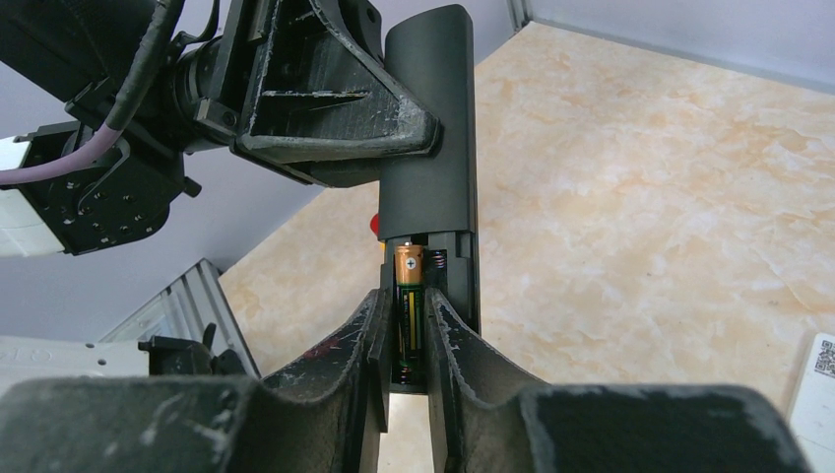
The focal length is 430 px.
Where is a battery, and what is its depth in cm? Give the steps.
Location: (407, 251)
Edges: (407, 367), (409, 243)
Span in the image = sqrt((409 - 407)^2 + (367 - 243)^2) = 124 px
Physical span: about 4.2 cm
Distance from the camera = focal length * physical span / span in the image = 430 * 4.2 / 124 = 14.6 cm
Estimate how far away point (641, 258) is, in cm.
44.2
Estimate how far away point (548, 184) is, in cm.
54.2
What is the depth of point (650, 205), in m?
0.47
